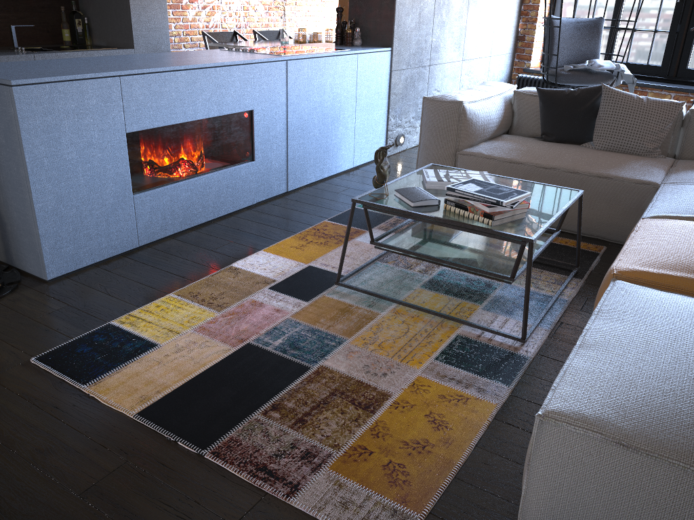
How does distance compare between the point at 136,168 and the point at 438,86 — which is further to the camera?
the point at 438,86

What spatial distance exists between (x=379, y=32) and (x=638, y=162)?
7.17ft

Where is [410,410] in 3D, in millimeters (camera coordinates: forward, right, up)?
(1847, 195, -451)

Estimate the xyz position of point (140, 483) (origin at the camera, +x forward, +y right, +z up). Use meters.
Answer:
(1.55, -0.53, -0.57)

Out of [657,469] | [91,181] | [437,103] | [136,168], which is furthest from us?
[437,103]

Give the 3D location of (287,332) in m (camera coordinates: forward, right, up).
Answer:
(2.26, -0.23, -0.26)

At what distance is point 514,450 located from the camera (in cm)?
171

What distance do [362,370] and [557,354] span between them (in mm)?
734

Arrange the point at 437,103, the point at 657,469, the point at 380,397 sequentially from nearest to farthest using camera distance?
the point at 657,469
the point at 380,397
the point at 437,103

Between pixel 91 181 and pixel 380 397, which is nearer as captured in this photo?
pixel 380 397

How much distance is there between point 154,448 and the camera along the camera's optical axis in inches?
65.6

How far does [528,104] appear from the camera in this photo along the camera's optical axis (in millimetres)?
3955

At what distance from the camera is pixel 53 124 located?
2.42m

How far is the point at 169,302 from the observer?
244 cm

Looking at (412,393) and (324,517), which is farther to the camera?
(412,393)

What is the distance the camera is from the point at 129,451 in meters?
1.66

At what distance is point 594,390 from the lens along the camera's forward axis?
137 centimetres

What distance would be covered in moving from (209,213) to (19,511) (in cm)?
205

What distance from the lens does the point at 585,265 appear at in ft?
9.63

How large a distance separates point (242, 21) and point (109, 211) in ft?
17.4

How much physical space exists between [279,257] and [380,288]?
0.56 metres

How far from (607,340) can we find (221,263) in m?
1.81

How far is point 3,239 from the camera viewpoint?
105 inches
